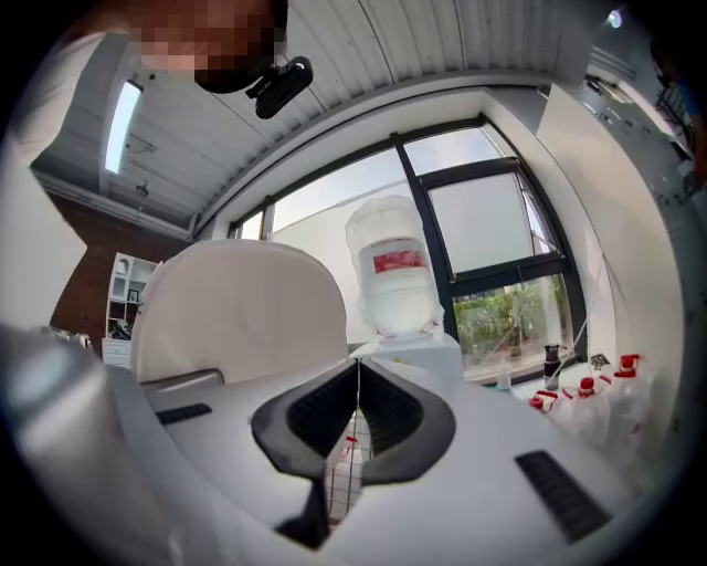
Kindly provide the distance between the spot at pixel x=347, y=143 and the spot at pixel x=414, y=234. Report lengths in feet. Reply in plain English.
Straight-line distance, the spot at pixel x=347, y=143 to the spot at pixel x=414, y=234: 4.9 feet.
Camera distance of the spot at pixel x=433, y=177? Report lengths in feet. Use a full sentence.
The distance from the camera to the spot at pixel x=433, y=177 is 3.5 feet.
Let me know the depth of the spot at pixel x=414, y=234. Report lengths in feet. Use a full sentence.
The distance between the lens and the spot at pixel x=414, y=234 is 1.6 feet.
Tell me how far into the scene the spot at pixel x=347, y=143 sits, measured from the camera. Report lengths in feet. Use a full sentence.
The distance from the camera to the spot at pixel x=347, y=143 is 4.4 feet.
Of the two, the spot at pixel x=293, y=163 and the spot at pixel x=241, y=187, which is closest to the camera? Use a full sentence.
Comparing how far the spot at pixel x=293, y=163 and the spot at pixel x=241, y=187 are from the camera, the nearer is the spot at pixel x=293, y=163.
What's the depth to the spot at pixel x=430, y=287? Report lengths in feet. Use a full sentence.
The camera sees the spot at pixel x=430, y=287 at a depth of 1.5 feet.
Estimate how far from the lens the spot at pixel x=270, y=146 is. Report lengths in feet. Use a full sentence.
Judging by eye, the spot at pixel x=270, y=146 is 4.9 feet from the camera.
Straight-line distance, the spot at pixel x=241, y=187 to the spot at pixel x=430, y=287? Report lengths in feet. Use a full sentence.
The real-world distance between the spot at pixel x=241, y=187 and the spot at pixel x=430, y=287 is approximately 8.2 feet.
